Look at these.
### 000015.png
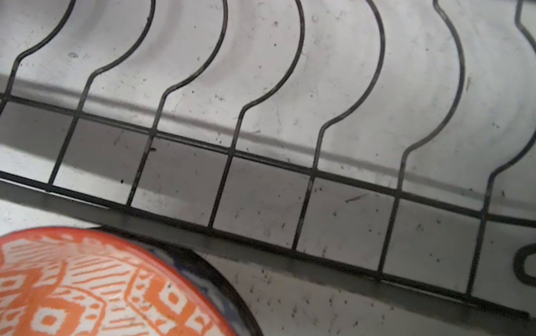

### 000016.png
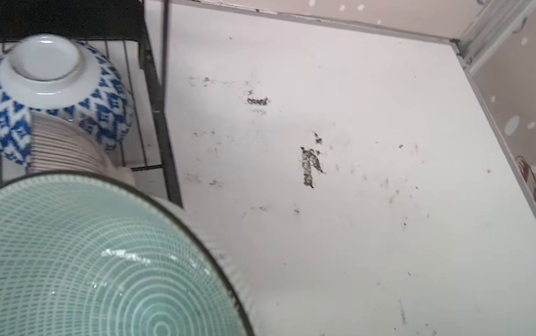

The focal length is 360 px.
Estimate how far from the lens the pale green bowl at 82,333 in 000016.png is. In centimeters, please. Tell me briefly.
Looks like 13.1 centimetres.
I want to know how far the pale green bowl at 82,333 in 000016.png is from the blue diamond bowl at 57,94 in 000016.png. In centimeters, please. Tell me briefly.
Roughly 19.3 centimetres.
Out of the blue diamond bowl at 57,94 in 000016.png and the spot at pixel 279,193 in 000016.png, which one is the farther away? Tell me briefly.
The spot at pixel 279,193 in 000016.png is the more distant one.
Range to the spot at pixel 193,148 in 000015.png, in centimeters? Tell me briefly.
It's roughly 16.7 centimetres from the lens.
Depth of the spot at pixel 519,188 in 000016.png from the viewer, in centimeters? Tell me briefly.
Depth: 45.7 centimetres.
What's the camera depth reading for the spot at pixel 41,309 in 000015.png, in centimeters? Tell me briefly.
About 11.4 centimetres from the camera.
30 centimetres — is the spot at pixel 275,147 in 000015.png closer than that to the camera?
yes
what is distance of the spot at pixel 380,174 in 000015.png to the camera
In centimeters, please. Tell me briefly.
Depth: 16.4 centimetres.
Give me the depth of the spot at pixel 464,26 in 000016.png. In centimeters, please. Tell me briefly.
Roughly 59.7 centimetres.
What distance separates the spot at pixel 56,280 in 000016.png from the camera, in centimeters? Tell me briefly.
The depth is 12.5 centimetres.
